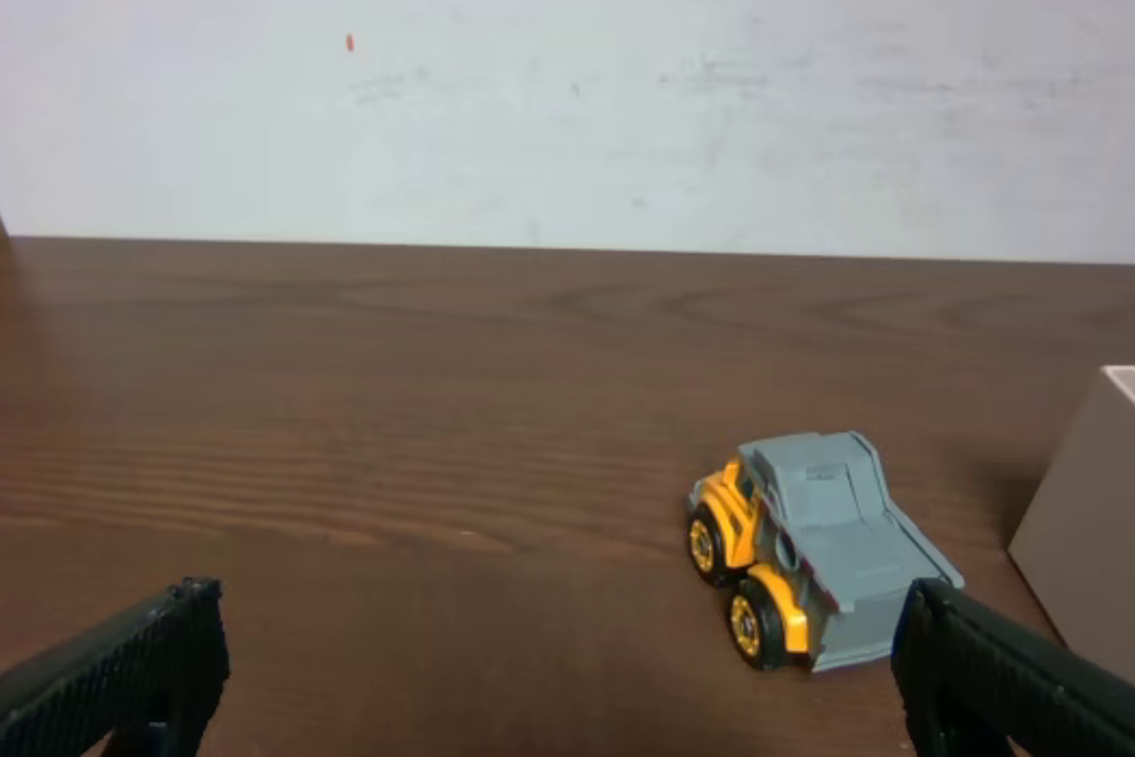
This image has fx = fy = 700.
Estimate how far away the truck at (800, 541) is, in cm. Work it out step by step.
Physical span ≈ 8.8 cm
Edge pixels: (739, 449), (879, 657)
Apparent span = √((879 - 739)² + (657 - 449)²) = 251 px
Depth = focal length · physical span / apparent span = 700 · 8.8 / 251 = 24.5 cm
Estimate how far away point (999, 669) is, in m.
0.077
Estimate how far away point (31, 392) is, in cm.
44.1
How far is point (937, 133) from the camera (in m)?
0.537
